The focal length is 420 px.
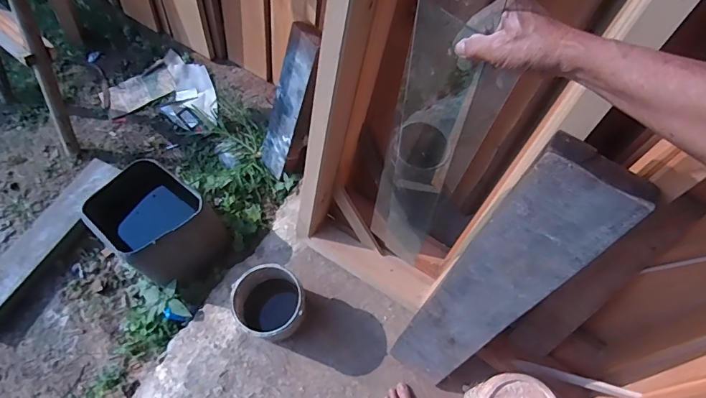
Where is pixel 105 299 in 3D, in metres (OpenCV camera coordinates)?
(-0.825, 0.335, 1.404)

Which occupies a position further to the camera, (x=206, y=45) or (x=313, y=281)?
(x=206, y=45)

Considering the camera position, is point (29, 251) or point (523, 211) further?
point (29, 251)

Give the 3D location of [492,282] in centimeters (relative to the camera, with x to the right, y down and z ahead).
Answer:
(26.1, 15.6, 78.9)

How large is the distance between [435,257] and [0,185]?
159.2 cm

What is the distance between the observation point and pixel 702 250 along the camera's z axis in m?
0.81

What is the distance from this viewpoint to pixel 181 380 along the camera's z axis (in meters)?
1.20

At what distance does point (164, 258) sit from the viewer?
1.23 meters

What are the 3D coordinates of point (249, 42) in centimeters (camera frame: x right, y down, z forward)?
(-38.2, -57.4, 155.3)

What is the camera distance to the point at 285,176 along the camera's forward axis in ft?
4.88

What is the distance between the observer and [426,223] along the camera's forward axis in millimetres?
1381

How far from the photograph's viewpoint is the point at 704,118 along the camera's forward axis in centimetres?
33.2

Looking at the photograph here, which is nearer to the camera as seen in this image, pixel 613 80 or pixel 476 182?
pixel 613 80

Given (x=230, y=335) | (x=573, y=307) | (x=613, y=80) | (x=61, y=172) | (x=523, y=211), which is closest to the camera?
(x=613, y=80)

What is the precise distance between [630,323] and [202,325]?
1.19m

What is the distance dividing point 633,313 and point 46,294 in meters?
1.76

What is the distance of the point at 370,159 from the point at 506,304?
566 mm

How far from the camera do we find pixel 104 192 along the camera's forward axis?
1.18 m

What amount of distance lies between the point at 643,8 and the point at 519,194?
27.6 centimetres

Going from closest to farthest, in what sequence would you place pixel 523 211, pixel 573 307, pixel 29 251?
pixel 523 211 < pixel 573 307 < pixel 29 251

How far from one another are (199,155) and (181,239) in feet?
1.49

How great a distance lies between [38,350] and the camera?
4.363 ft

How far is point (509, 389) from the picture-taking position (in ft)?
3.32
